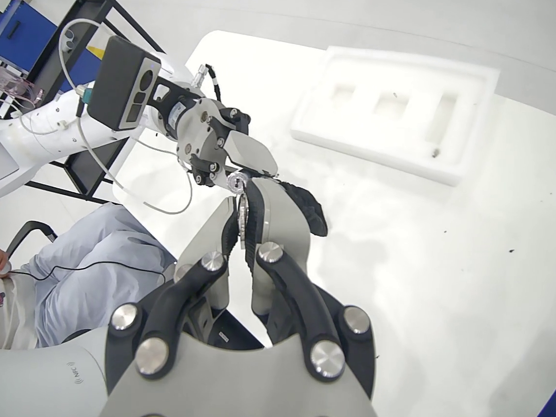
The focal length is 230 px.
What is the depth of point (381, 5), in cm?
112.6
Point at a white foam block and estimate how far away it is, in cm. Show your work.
Position in the image: (413, 113)
Edges: (314, 79), (480, 129)
Size in the image = √((480 − 314)² + (129 − 79)²) = 173 px
Real size ≈ 30.1 cm
Distance from the camera = focal length × real size ÷ size in the image = 230 × 30.1 ÷ 173 = 40.0 cm
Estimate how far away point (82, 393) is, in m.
0.296
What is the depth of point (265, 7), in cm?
142.7
